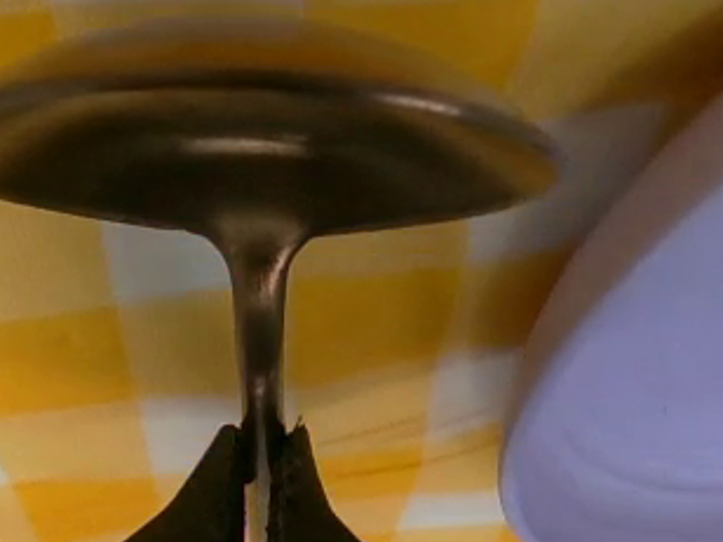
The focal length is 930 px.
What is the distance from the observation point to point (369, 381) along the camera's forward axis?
0.535 ft

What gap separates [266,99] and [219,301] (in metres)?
0.057

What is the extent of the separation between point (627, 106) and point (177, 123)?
2.54 inches

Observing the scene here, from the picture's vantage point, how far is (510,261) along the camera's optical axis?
0.145 meters

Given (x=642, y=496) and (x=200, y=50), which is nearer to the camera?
(x=200, y=50)

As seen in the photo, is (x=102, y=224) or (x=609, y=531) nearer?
(x=102, y=224)

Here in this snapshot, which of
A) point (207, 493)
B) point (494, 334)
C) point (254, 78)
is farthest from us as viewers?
point (494, 334)

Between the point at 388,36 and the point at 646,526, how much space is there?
0.148 m

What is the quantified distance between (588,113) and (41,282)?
77mm

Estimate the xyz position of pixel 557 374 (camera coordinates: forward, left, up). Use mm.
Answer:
(127, -26, -14)

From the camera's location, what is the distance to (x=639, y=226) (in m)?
0.113

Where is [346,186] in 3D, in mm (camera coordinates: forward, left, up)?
(95, 2, 8)

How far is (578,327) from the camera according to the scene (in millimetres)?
119

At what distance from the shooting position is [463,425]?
0.181 metres

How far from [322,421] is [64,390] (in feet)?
0.158

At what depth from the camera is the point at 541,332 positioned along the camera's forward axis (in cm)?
13.2

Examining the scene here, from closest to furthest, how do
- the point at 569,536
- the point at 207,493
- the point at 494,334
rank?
the point at 207,493
the point at 494,334
the point at 569,536

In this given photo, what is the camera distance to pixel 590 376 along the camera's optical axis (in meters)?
0.171

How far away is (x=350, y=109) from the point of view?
0.285 feet

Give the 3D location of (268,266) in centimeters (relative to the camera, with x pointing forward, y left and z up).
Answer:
(10.3, 1.0, 0.0)

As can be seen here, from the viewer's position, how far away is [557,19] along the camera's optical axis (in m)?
0.111

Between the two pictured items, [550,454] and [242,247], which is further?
[550,454]

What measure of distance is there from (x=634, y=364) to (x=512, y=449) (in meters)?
0.041
